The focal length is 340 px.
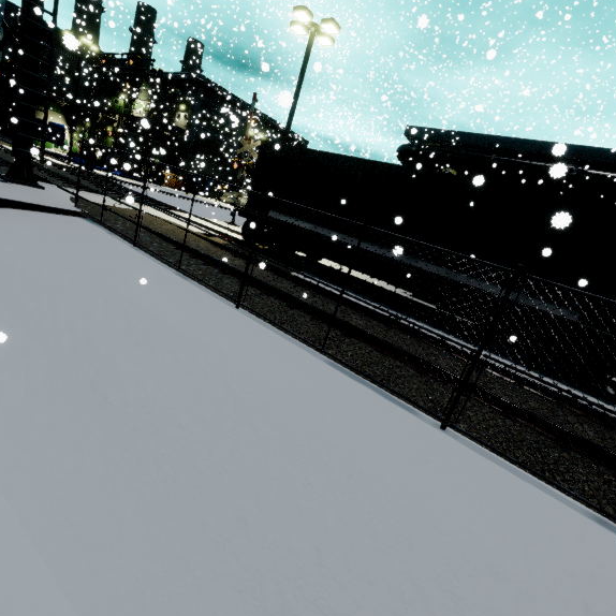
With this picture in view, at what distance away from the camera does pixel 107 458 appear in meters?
2.88

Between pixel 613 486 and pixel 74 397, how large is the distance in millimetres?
6210

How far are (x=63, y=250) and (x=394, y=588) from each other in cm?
784

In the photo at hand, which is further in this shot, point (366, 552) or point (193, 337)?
point (193, 337)

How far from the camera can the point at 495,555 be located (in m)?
2.69

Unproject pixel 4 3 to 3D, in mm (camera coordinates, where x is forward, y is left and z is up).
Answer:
(40584, 35830, 35895)

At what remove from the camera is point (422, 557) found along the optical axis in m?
2.54

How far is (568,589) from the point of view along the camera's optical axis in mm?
2609

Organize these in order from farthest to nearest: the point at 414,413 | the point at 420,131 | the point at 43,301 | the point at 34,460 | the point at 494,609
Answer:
the point at 420,131, the point at 43,301, the point at 414,413, the point at 34,460, the point at 494,609

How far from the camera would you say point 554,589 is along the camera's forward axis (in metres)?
2.58

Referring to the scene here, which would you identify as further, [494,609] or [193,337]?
[193,337]

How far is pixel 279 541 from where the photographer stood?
2.54 metres

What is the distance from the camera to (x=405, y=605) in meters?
2.27

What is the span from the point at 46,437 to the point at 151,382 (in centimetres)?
106

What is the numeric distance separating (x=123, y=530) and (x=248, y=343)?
303 cm

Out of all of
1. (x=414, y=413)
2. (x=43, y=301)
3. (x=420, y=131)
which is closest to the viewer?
(x=414, y=413)

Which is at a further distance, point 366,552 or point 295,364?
point 295,364

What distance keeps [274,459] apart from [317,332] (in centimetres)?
345

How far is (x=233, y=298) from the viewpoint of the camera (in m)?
6.68

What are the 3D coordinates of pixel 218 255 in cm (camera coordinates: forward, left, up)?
(1035, 271, 156)

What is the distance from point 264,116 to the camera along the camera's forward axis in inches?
2122

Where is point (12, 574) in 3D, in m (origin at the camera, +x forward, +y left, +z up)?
(1.54, 1.35, -1.22)

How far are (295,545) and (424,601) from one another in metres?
0.93
